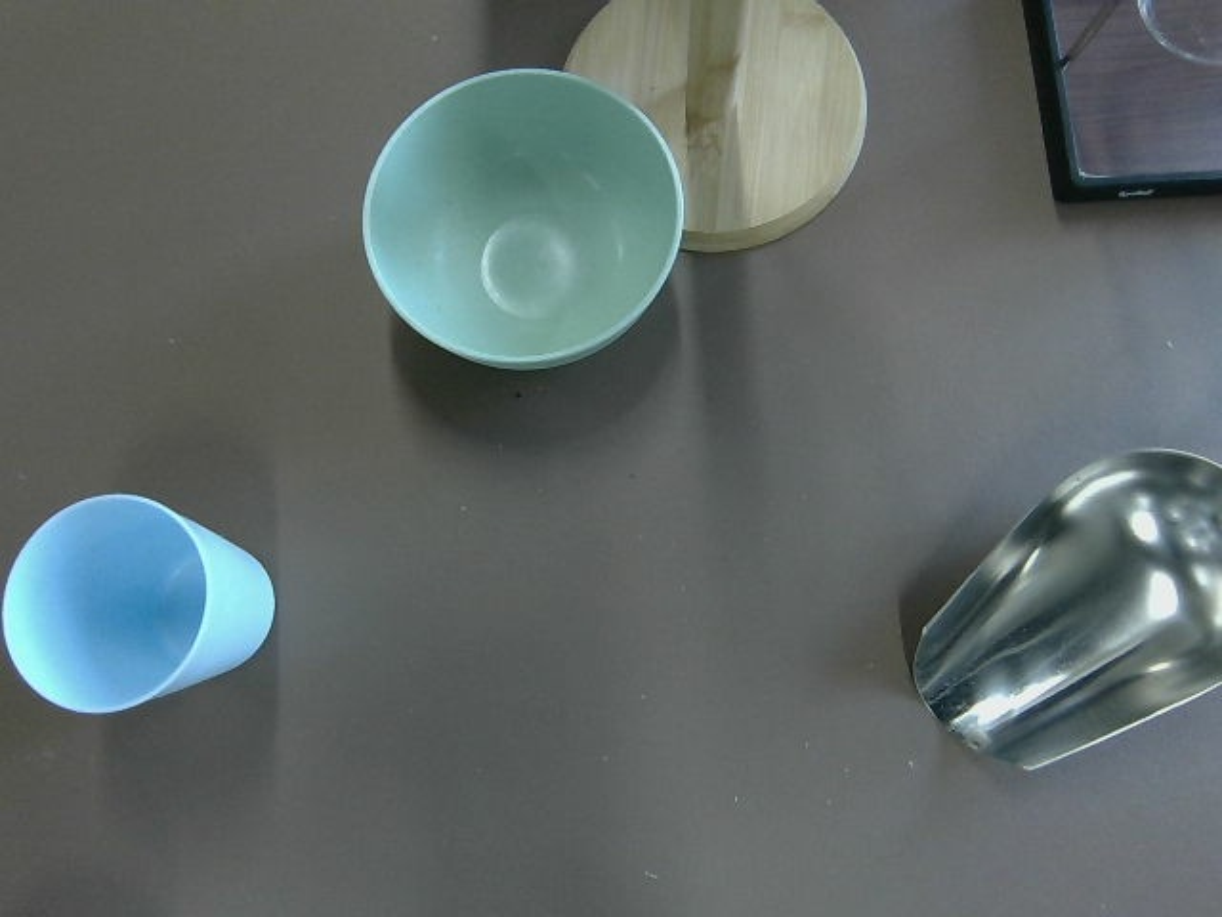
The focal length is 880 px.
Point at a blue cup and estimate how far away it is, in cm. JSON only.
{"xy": [126, 602], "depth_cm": 37.7}
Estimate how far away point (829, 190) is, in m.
0.42
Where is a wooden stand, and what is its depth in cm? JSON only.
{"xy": [762, 98], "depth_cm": 42.8}
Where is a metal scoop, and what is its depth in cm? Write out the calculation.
Location: (1079, 610)
Edge pixels: (1036, 507), (1135, 724)
Span in the image = sqrt((1135 - 1036)^2 + (724 - 507)^2) = 239 px
True span ≈ 9.6 cm
Distance = focal length * true span / span in the image = 880 * 9.6 / 239 = 35.3 cm
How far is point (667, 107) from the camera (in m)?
0.43
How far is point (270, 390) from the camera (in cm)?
41.7
